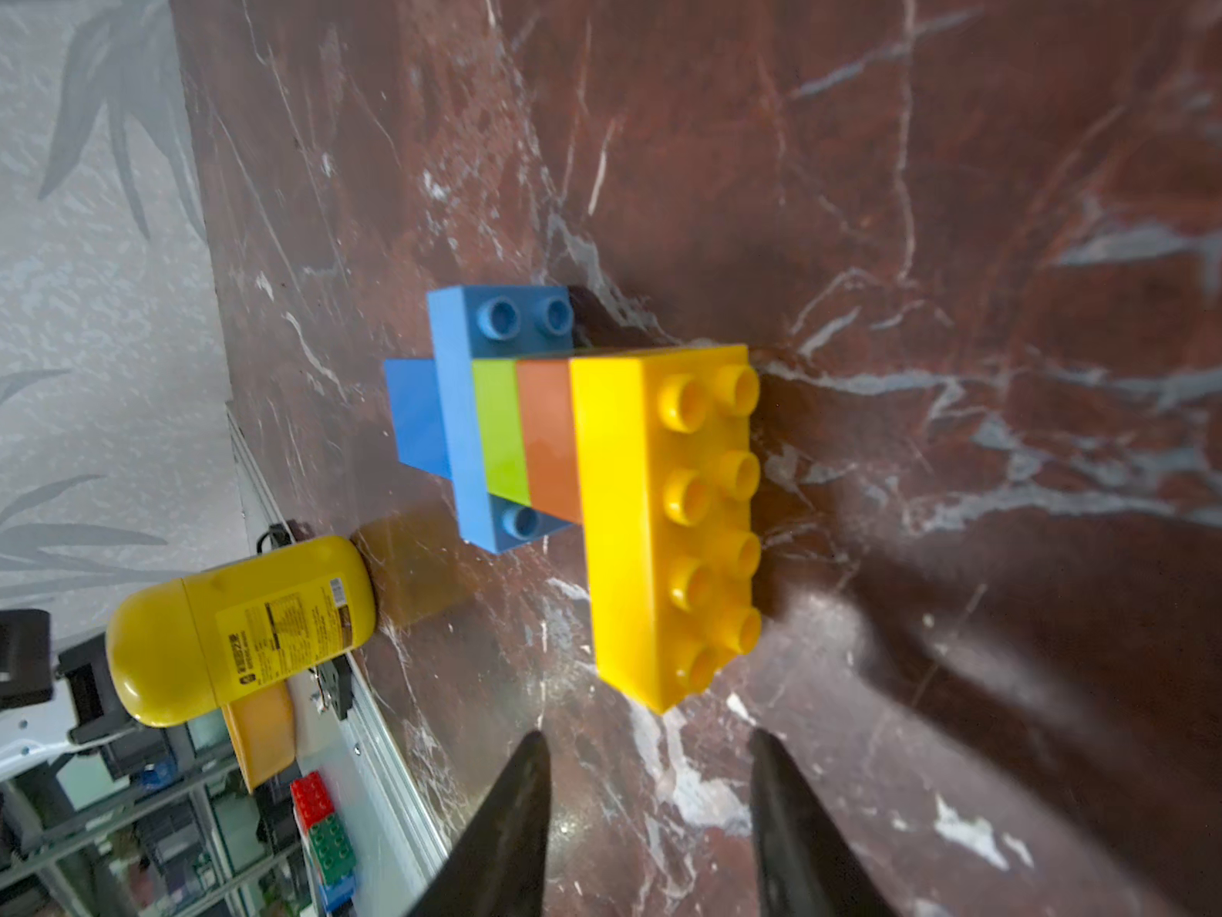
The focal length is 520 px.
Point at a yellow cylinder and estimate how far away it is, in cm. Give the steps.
Position in the image: (218, 632)
Edge pixels: (216, 569), (264, 687)
Span in the image = √((264 - 216)² + (687 - 569)²) = 127 px
True span ≈ 6.9 cm
Depth = focal length × true span / span in the image = 520 × 6.9 / 127 = 28.3 cm
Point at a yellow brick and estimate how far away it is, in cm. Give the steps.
Position in the image: (665, 462)
Edge pixels: (662, 351), (689, 694)
Span in the image = √((689 - 662)² + (694 - 351)²) = 344 px
True span ≈ 6.1 cm
Depth = focal length × true span / span in the image = 520 × 6.1 / 344 = 9.2 cm
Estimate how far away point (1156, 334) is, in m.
0.065
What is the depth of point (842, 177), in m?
0.087
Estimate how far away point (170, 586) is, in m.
0.286
